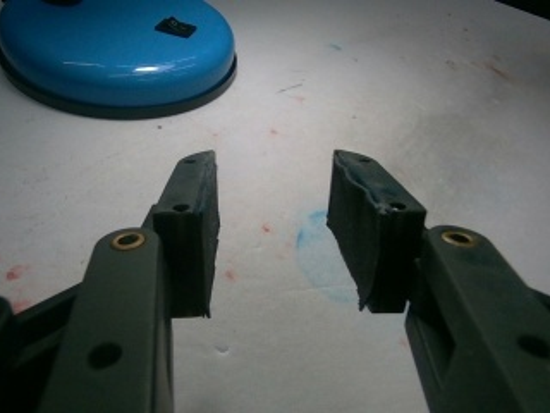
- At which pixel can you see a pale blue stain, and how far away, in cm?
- (318, 250), 17 cm
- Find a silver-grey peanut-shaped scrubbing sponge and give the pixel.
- I can't answer that: there isn't a silver-grey peanut-shaped scrubbing sponge in the photo.
